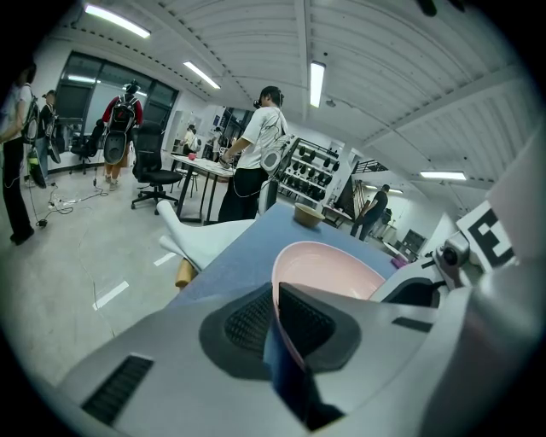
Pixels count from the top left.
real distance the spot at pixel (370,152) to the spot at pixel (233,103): 15.0 feet
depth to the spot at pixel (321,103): 7.2 feet
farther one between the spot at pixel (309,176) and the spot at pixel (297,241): the spot at pixel (309,176)
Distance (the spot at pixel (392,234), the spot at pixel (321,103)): 16.0 feet
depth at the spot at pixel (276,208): 1.5 feet
